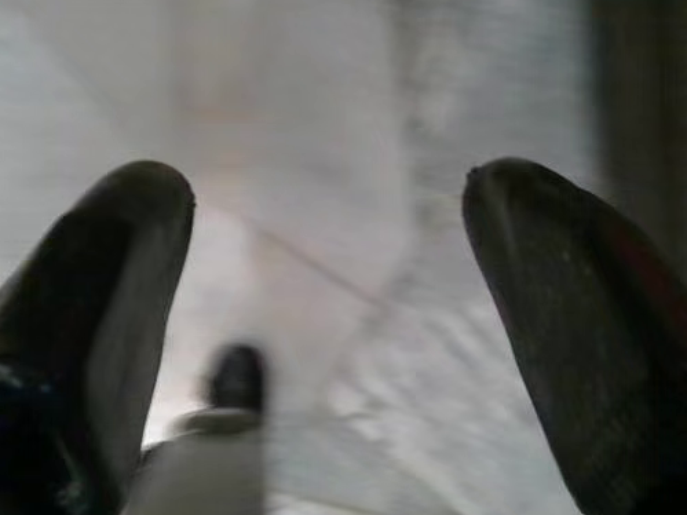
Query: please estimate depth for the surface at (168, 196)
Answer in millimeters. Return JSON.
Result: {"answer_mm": 88}
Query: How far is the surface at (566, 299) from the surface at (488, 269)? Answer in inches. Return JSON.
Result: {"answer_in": 0.9}
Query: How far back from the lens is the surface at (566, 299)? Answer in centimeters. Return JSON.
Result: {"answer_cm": 7.2}
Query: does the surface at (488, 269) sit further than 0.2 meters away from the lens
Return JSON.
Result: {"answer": false}
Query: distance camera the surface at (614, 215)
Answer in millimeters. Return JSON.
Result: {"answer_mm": 73}
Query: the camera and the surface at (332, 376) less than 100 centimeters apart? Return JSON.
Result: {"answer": true}
